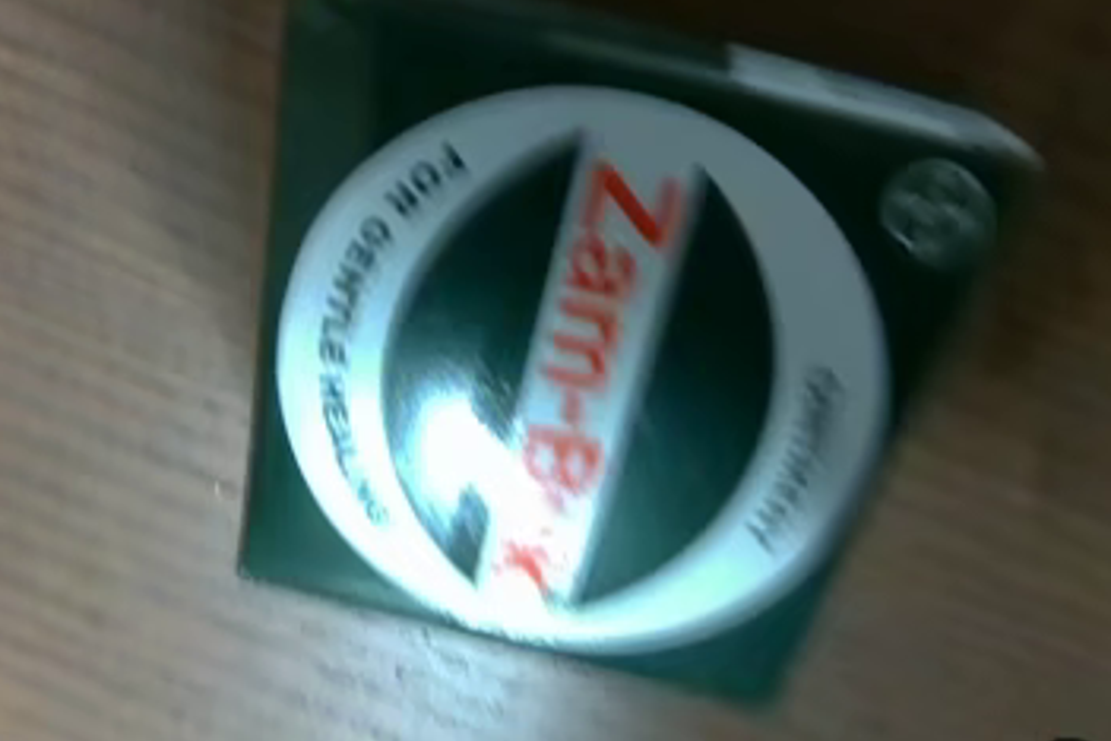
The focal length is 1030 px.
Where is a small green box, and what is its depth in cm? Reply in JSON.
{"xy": [634, 232], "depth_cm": 8.7}
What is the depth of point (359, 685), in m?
0.15
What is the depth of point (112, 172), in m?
0.12
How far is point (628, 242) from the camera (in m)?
0.09
